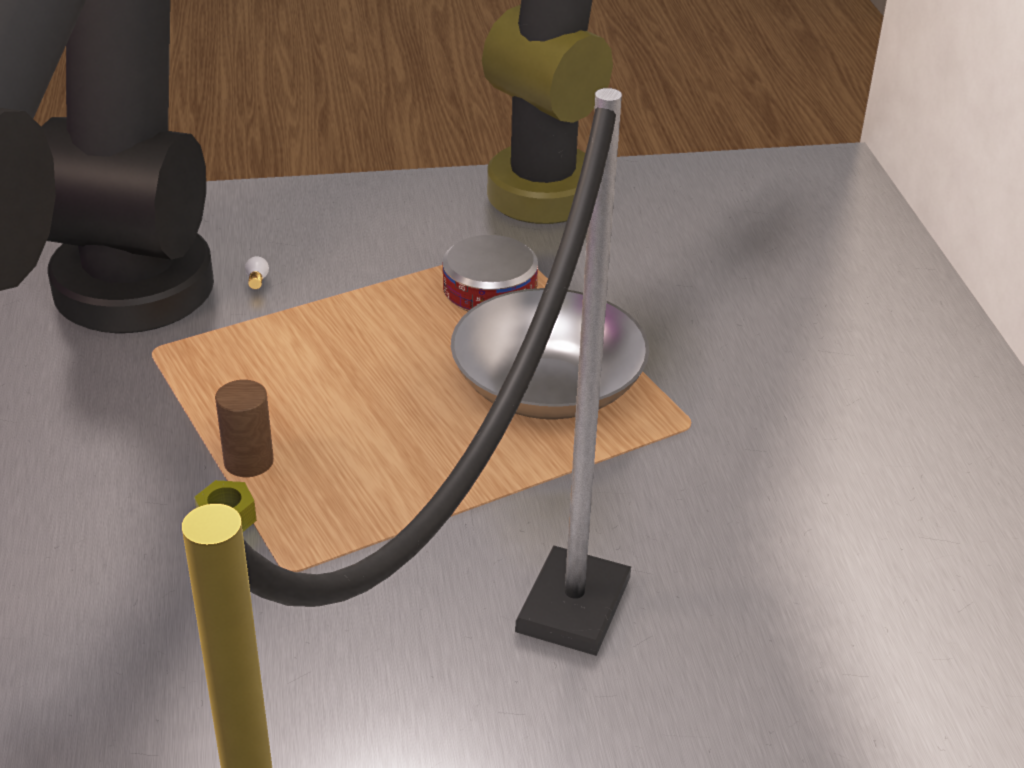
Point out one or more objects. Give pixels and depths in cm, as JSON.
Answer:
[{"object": "cylinder", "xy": [244, 428], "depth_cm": 108.6}, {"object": "bowl", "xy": [556, 374], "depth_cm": 122.0}]

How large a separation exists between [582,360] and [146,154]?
49.6cm

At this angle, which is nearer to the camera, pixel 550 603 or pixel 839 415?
pixel 550 603

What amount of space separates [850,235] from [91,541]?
2.518 feet

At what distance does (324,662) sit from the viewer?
97.6cm

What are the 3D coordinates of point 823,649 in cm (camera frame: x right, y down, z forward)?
(21.2, 18.1, 99.5)

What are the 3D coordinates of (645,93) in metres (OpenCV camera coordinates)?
(0.333, -0.725, 3.650)

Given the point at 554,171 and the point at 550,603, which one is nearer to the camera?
the point at 550,603

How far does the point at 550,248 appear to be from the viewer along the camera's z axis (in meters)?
1.38

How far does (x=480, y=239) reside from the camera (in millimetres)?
1324

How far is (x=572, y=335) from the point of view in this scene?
1.25 metres

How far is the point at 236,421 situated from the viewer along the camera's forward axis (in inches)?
42.59

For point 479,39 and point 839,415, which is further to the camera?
point 479,39

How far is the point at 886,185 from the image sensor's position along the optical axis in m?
1.49

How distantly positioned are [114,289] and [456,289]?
11.55 inches

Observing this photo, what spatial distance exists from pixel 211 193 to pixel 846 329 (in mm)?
629

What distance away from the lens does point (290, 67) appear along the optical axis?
3.72 meters

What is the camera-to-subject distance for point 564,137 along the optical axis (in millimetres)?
1387
